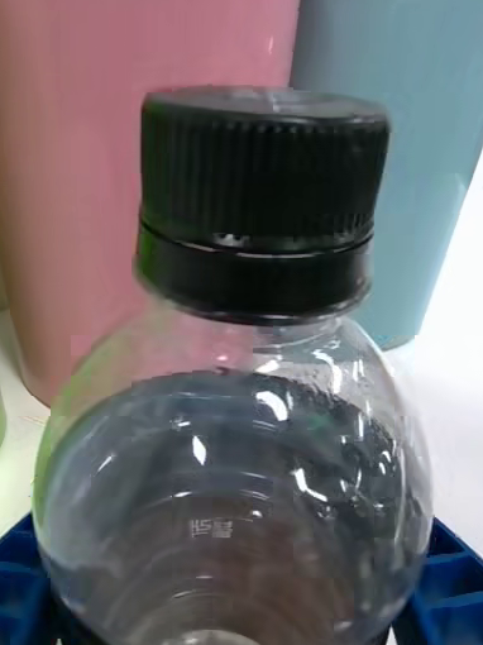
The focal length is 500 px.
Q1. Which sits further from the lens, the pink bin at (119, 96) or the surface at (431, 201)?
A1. the surface at (431, 201)

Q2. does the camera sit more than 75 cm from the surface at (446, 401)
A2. no

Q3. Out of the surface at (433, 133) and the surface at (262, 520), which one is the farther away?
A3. the surface at (433, 133)

